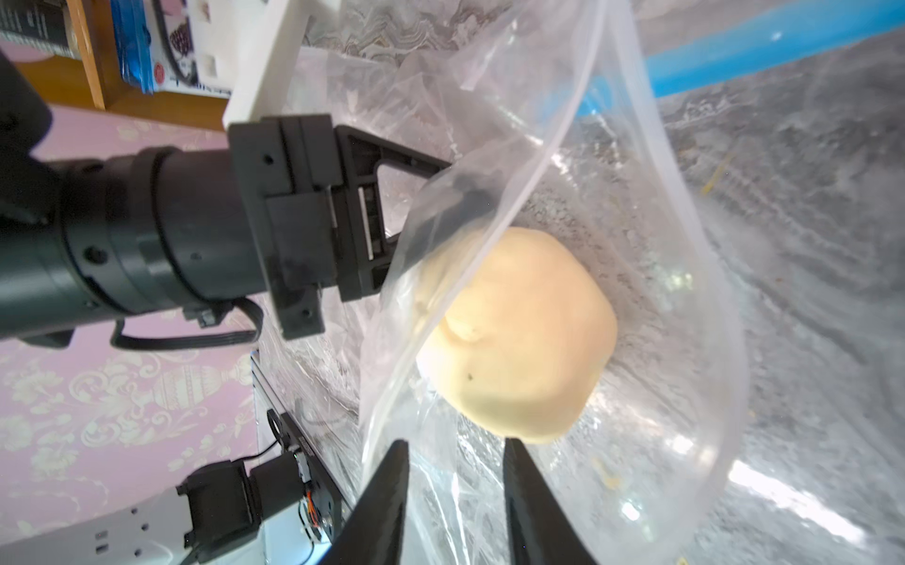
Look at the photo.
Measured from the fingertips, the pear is 42 millimeters away.
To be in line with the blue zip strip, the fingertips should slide 92 millimeters right.
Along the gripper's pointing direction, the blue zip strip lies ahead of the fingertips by 53 millimeters.
